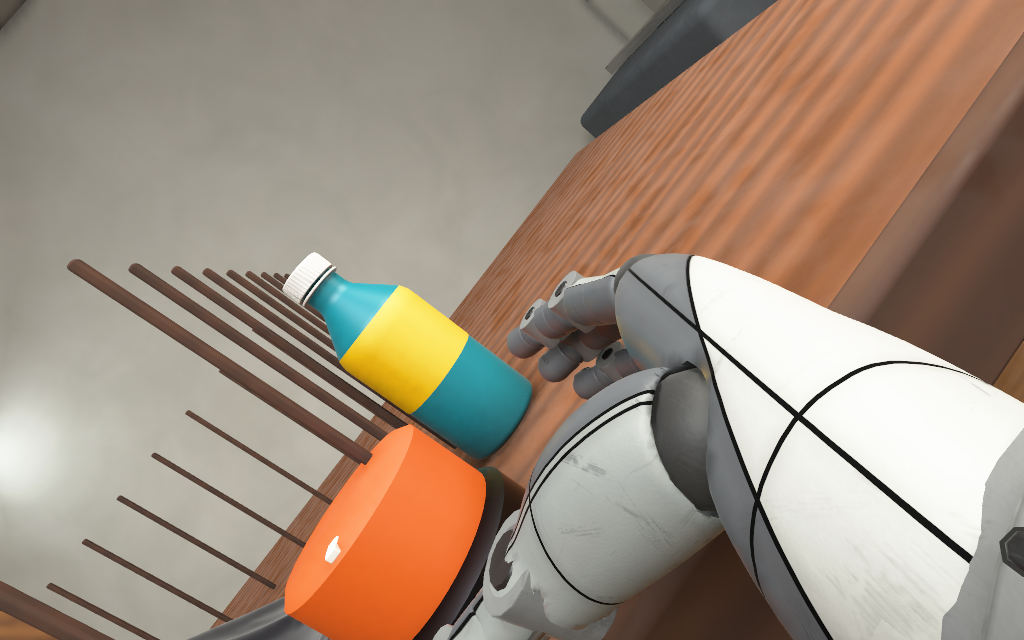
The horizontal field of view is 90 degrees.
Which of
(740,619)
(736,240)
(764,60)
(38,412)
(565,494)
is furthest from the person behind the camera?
(38,412)

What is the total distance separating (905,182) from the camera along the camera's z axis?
0.620 feet

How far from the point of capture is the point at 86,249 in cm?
189.9

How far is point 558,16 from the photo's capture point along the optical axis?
2.184 metres

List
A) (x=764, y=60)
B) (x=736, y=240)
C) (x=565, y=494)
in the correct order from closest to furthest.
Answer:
1. (x=565, y=494)
2. (x=736, y=240)
3. (x=764, y=60)

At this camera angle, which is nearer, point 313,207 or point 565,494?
point 565,494

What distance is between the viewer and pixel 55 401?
191.4 cm

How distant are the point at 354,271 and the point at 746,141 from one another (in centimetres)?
192.4

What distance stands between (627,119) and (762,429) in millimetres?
871

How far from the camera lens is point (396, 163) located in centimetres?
209.6

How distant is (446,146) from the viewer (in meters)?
2.131

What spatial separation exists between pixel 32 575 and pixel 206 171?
166.5 centimetres

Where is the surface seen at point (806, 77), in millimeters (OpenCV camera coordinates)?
(190, -157, 332)

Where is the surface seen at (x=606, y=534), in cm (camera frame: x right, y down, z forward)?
(1.6, 3.6, 8.7)

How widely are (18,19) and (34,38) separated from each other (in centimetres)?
7.5

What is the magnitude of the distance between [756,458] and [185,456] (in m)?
2.410

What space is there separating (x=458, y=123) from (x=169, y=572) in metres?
2.147

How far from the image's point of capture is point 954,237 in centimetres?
16.4

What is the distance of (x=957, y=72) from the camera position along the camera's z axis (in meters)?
0.206

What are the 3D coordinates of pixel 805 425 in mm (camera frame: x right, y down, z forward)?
(36, 13, 62)

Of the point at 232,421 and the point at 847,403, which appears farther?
the point at 232,421

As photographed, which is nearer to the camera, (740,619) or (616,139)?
(740,619)

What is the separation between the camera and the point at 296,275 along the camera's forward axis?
0.330 m
